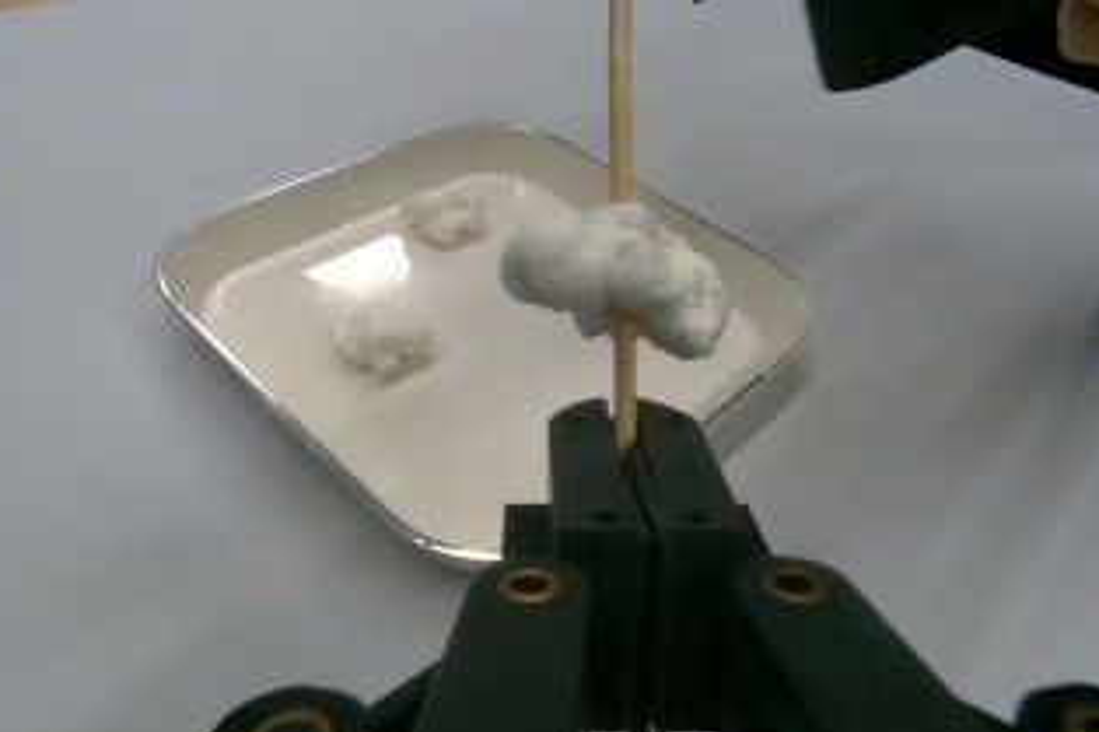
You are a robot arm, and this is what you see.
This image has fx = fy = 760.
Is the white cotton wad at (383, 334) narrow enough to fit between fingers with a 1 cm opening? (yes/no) no
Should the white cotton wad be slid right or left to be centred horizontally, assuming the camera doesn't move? right
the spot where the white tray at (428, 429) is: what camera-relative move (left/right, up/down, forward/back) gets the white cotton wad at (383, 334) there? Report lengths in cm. right: 1.2 cm, down: 2.5 cm, back: 0.2 cm
